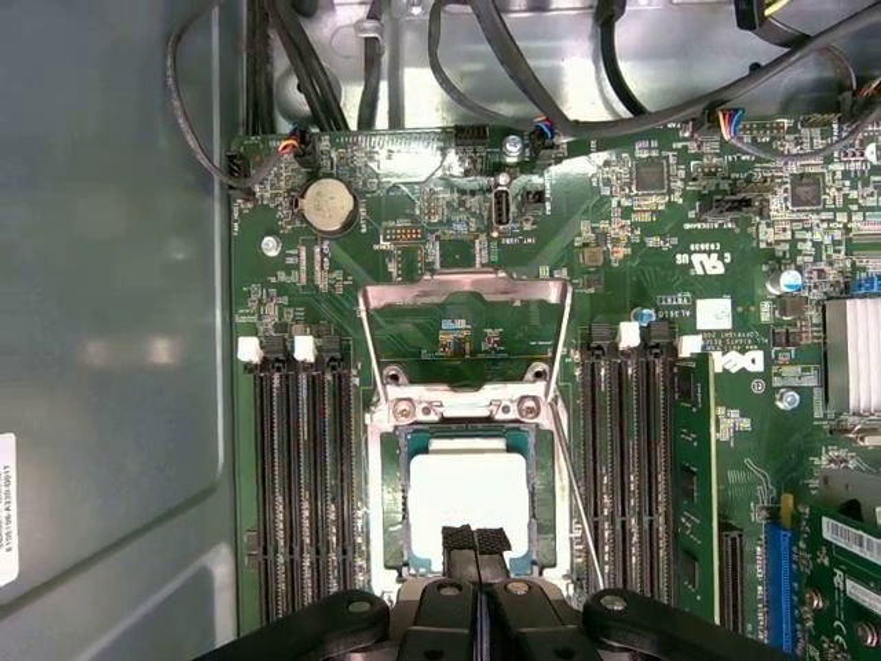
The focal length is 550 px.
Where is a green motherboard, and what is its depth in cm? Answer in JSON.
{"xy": [582, 324], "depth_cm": 20.7}
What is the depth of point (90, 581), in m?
0.132
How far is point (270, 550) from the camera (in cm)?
20.6
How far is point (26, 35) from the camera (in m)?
0.117
